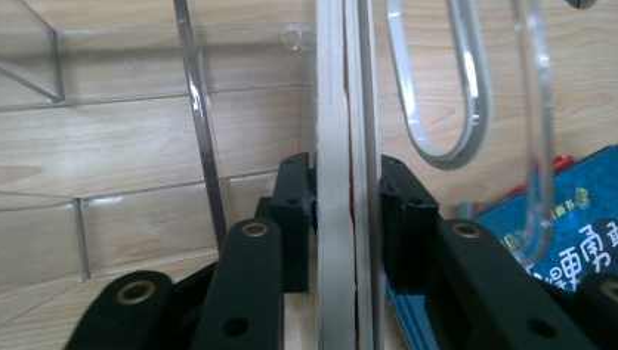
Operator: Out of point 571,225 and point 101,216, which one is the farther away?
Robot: point 571,225
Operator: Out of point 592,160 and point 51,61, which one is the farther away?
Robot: point 592,160
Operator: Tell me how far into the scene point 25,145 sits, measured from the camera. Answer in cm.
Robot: 18
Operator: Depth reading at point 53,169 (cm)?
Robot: 18
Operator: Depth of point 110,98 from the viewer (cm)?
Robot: 19
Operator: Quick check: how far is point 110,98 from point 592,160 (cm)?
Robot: 33
